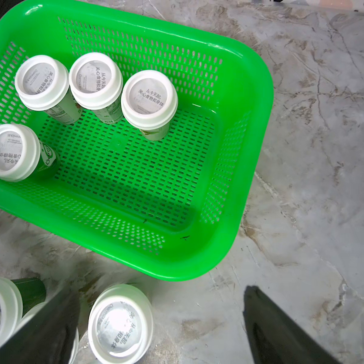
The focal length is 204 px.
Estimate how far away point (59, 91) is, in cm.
27.2
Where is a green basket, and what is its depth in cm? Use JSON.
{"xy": [260, 100], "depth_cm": 22.7}
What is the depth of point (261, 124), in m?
0.22
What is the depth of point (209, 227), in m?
0.24
